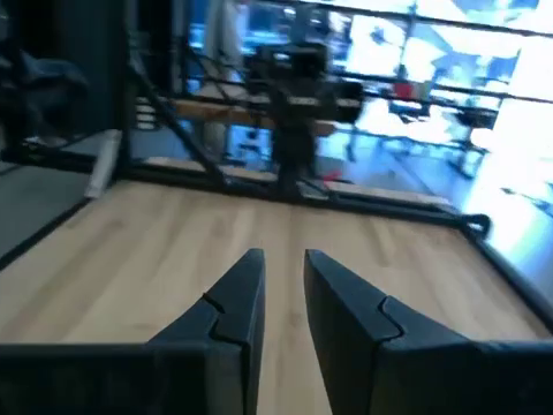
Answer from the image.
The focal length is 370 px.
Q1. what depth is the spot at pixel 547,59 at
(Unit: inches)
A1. 165.2

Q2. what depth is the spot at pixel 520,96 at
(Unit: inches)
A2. 171.2

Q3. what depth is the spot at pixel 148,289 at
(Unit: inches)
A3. 18.6

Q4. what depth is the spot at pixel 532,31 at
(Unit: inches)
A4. 161.9

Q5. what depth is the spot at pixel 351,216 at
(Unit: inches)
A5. 31.2

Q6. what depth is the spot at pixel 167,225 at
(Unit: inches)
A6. 25.2

